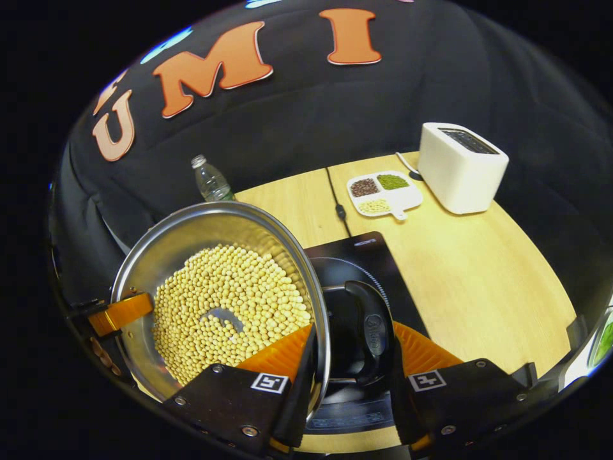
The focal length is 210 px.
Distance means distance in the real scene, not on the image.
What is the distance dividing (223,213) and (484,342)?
1.303 feet

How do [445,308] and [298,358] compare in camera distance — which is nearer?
[298,358]

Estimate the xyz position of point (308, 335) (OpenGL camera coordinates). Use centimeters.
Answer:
(-0.2, -7.6, -11.5)

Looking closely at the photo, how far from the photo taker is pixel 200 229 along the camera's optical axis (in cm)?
20.2

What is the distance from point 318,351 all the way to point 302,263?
0.205 feet

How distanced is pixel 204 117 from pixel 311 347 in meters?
0.596

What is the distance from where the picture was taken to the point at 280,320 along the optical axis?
0.162 metres

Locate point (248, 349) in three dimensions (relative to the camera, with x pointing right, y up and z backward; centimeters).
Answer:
(-5.8, -11.9, -15.0)

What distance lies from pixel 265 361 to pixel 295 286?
94 millimetres

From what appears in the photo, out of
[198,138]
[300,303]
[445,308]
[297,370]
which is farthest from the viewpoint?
[198,138]

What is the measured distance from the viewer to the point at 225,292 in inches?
7.48

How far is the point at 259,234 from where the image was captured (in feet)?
0.609

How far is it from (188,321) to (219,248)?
0.333 ft

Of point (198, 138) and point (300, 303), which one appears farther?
point (198, 138)

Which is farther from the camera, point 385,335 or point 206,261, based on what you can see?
point 206,261

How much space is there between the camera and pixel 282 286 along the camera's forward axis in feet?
0.600

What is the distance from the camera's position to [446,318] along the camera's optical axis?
0.227 meters

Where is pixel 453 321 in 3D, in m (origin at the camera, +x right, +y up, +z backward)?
(0.213, -0.160, -0.219)

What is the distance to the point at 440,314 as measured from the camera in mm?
236

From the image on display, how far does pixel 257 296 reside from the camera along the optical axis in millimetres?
183

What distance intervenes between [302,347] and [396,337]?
58mm

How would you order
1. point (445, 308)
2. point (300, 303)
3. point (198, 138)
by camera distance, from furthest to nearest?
point (198, 138) → point (445, 308) → point (300, 303)

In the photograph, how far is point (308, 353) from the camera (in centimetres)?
9.5
